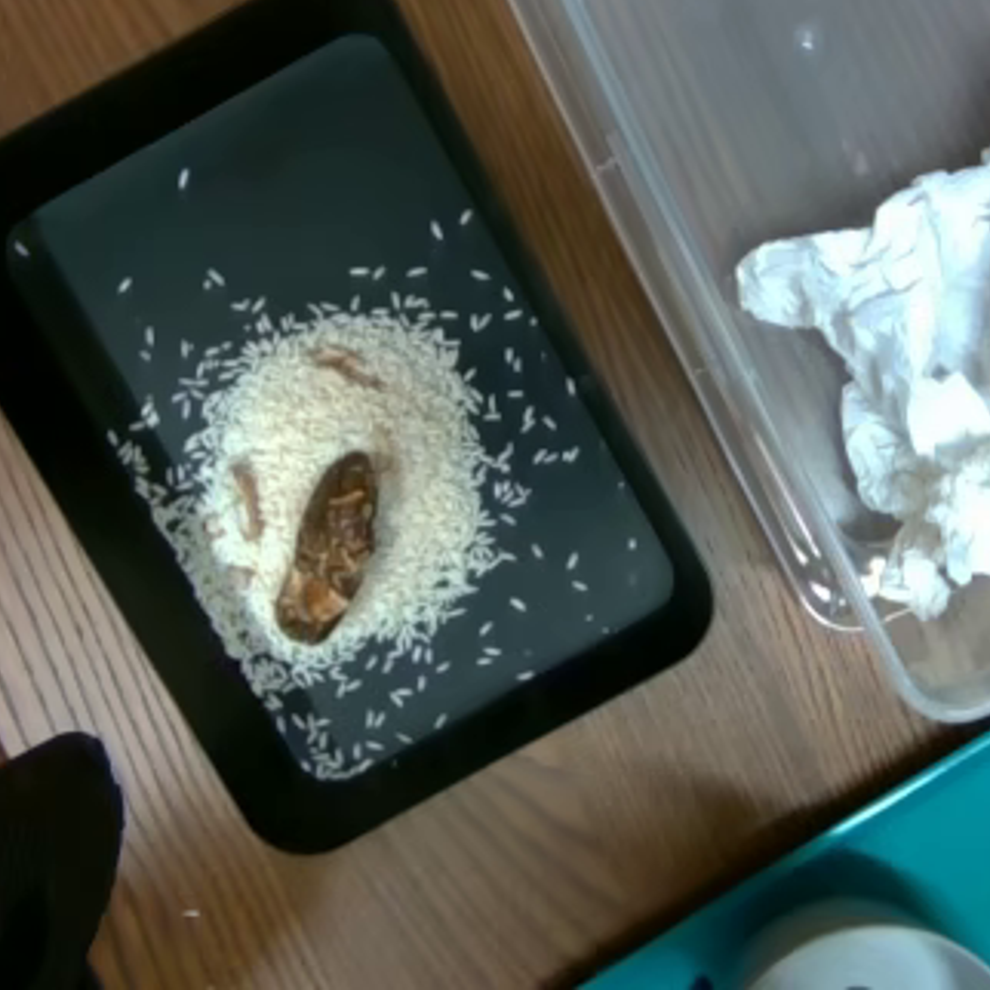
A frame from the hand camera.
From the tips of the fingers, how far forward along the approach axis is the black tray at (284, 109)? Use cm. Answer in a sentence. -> Looking down the gripper's axis, the fingertips are behind the black tray at (284, 109) by 31.3 cm.
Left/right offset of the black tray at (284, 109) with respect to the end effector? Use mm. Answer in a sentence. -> The left/right displacement of the black tray at (284, 109) relative to the tool tip is 117 mm to the left.
